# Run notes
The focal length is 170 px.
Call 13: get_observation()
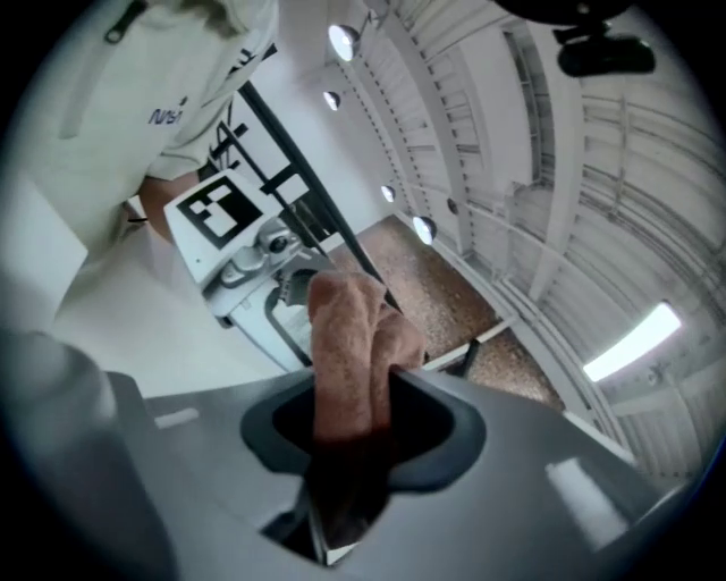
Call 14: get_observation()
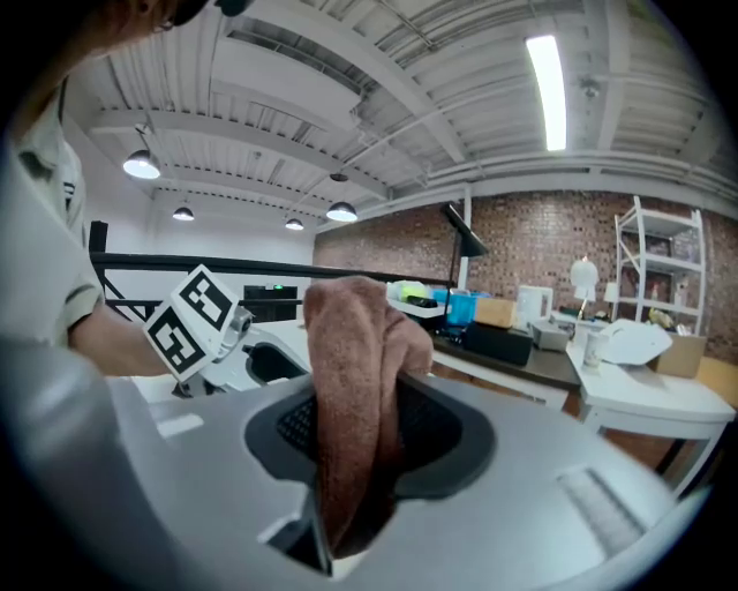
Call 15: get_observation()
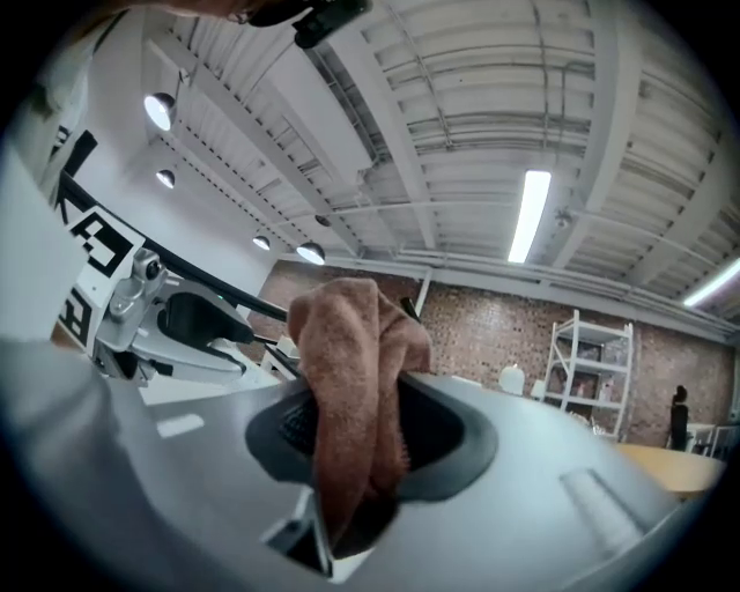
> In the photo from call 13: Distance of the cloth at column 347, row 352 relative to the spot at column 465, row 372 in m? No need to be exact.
0.8
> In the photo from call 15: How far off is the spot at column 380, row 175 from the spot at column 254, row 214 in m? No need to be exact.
4.5
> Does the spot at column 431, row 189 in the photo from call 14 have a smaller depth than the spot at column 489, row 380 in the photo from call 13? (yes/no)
No.
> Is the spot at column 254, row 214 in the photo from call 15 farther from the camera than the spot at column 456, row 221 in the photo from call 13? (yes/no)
Yes.
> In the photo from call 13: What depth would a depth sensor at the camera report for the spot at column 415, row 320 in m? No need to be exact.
3.2
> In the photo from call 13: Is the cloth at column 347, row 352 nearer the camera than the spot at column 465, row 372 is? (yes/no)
Yes.
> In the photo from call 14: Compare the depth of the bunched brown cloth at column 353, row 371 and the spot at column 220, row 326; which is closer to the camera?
bunched brown cloth at column 353, row 371
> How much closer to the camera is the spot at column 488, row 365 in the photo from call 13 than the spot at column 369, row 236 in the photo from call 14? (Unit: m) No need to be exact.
2.1
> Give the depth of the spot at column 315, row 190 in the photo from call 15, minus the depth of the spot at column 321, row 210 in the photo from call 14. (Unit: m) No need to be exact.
-2.0
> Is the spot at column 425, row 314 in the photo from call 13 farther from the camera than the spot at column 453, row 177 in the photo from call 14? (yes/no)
Yes.
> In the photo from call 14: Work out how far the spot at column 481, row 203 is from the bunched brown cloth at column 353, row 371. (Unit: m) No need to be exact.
3.1
